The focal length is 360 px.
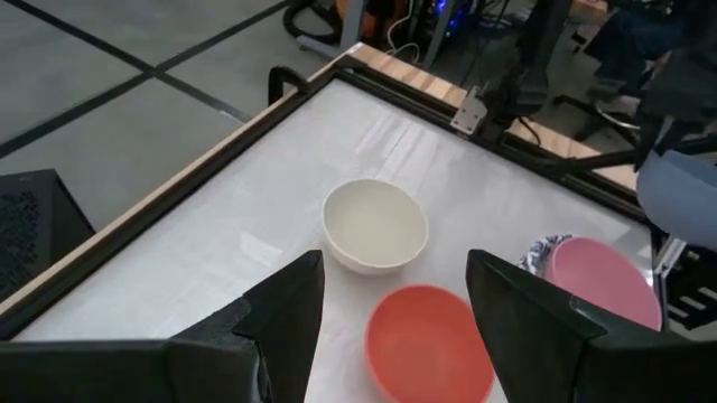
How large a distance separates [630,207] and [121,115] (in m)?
2.15

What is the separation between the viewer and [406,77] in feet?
3.05

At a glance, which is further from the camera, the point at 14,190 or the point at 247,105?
the point at 247,105

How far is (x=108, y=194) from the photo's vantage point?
1.54m

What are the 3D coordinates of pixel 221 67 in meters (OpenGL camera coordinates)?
(-0.900, 0.877, -2.309)

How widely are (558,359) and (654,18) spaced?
105.62 inches

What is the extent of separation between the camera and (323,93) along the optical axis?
822mm

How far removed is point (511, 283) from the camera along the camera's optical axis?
80 millimetres

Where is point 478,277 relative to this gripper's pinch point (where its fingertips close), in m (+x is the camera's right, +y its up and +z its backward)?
(0.021, 0.000, 0.012)

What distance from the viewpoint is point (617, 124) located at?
103.66 inches

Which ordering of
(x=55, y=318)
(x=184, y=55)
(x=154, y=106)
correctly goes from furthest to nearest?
(x=184, y=55) > (x=154, y=106) > (x=55, y=318)

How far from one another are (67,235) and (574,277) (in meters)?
1.00

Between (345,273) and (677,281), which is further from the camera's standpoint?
(677,281)

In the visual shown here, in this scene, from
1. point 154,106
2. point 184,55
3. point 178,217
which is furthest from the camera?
point 184,55

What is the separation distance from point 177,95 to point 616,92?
293.2 centimetres

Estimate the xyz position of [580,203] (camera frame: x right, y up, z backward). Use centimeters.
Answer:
(46.4, 0.3, -76.3)

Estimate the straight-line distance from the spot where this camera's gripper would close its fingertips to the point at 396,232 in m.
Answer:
0.45

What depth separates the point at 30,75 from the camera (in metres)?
1.89

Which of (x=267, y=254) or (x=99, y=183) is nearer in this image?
(x=267, y=254)

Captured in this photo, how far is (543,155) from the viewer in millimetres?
813

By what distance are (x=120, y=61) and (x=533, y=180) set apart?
7.853 feet

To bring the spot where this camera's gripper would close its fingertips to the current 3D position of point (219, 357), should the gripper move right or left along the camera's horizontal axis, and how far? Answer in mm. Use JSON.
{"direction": "left", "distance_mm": 29}

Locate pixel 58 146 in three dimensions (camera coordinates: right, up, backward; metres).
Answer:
(-1.385, 0.268, -1.639)

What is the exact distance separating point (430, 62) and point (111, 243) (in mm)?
2363

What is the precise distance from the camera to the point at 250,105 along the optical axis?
2.13 m

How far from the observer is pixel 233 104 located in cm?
210.6

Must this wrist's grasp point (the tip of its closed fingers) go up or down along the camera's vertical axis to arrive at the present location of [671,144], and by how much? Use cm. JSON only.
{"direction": "up", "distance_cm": 8.9}
